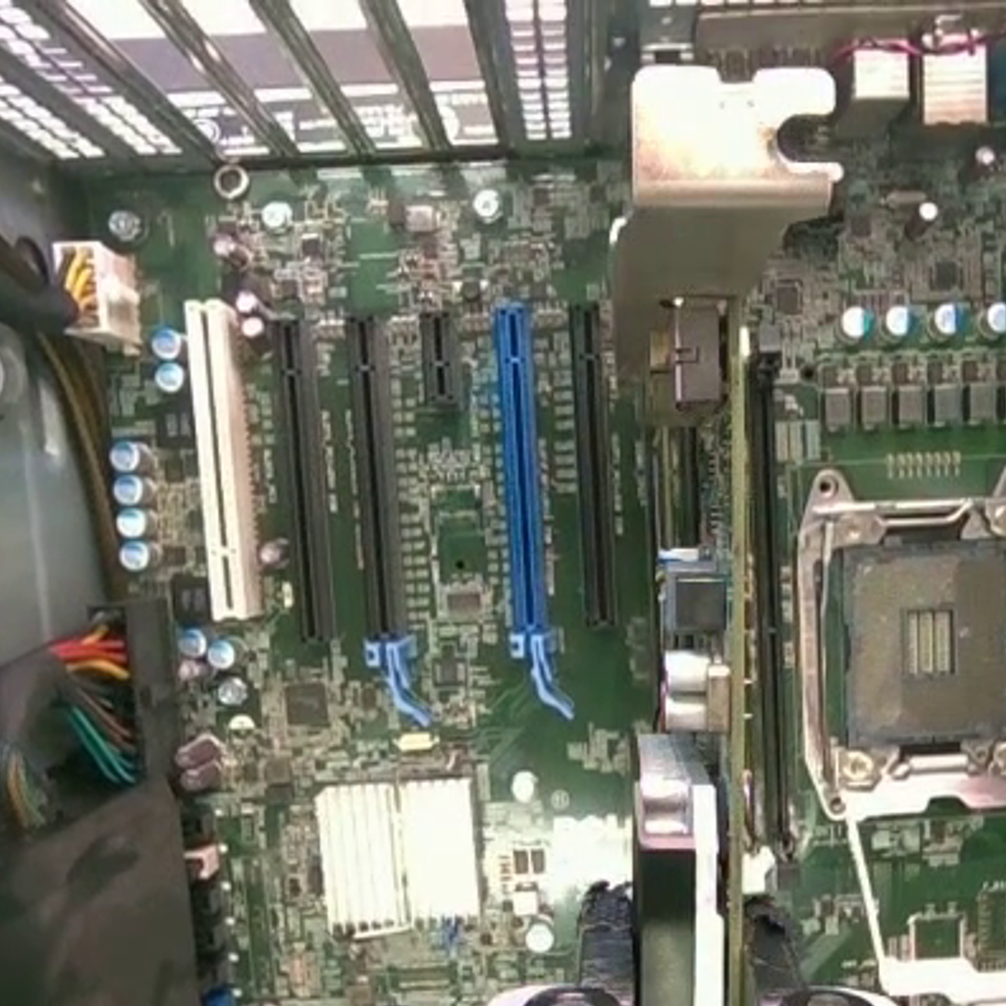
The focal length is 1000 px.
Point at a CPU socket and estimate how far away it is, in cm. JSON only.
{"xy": [925, 595], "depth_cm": 29.2}
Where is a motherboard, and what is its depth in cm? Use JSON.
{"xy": [412, 557], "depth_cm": 28.6}
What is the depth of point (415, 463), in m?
0.284
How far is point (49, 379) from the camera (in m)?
0.263
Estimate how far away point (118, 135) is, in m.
0.249
